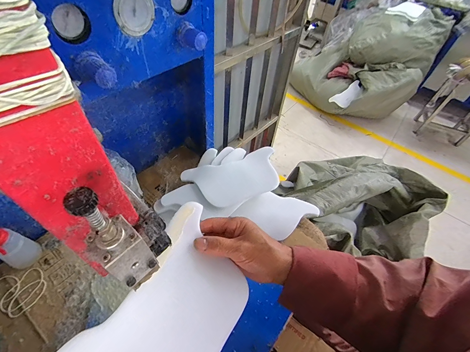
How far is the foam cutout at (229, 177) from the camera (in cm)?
61.9
